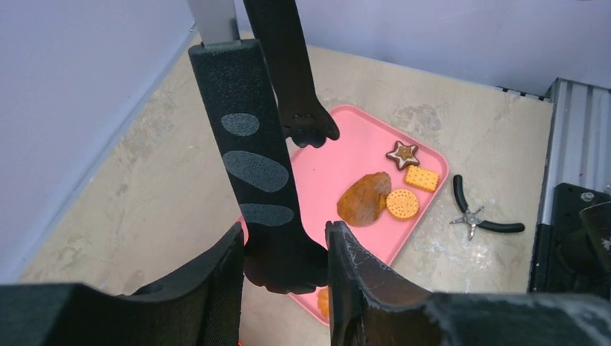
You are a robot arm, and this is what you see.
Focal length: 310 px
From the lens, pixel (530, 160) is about 0.477 metres away.
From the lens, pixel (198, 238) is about 0.480 metres away.
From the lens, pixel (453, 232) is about 0.445 metres away.
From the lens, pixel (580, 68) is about 0.499 metres away.
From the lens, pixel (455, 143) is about 0.502 metres away.
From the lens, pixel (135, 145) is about 0.566 metres away.
